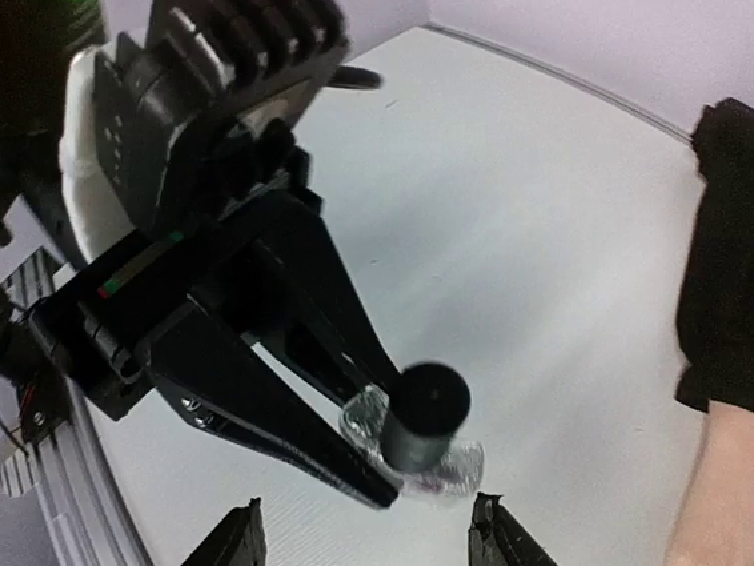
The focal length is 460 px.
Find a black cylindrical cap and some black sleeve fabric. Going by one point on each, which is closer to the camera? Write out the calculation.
Black cylindrical cap: pixel (429, 397), depth ≈ 8.9 cm
Black sleeve fabric: pixel (741, 312), depth ≈ 27.6 cm
Comparison: 8.9 < 27.6
Answer: black cylindrical cap
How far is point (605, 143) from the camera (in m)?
0.46
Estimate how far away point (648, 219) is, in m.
0.39
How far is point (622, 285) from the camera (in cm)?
36.4
